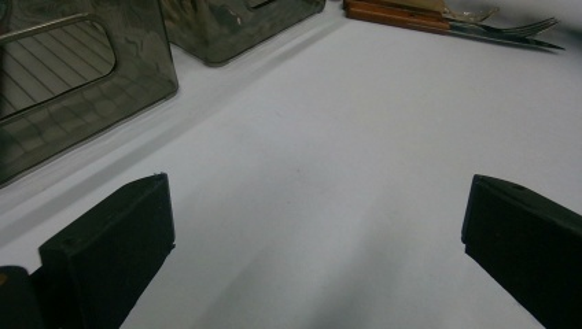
> Say which is more distant from the camera: the spot at pixel [383, 63] or the spot at pixel [481, 221].
The spot at pixel [383, 63]
> Now determine: the spot at pixel [245, 37] or the spot at pixel [196, 121], which is farther from the camera?
The spot at pixel [245, 37]
> So how far away from us is the spot at pixel [129, 92] in this picture, in centimeters? No need to be exact.
~17 centimeters
> Estimate the distance from the camera to the spot at pixel [468, 23]. Answer in centimeters. No need to be exact.
~29 centimeters
> What depth does the camera see the spot at pixel [242, 314] at, in centimeters? No need to be exact.
~12 centimeters
